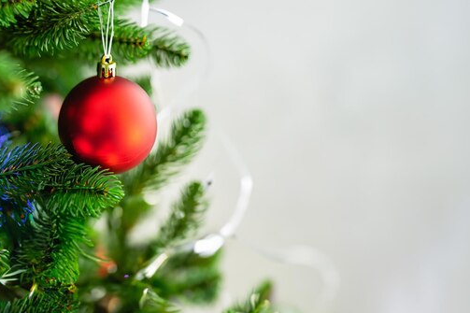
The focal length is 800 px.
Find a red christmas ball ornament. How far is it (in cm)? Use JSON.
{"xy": [107, 120], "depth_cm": 48.4}
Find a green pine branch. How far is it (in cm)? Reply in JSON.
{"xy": [40, 180], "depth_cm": 47.5}
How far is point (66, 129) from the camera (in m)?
0.493
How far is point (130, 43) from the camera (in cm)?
53.7
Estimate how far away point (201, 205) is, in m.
0.623
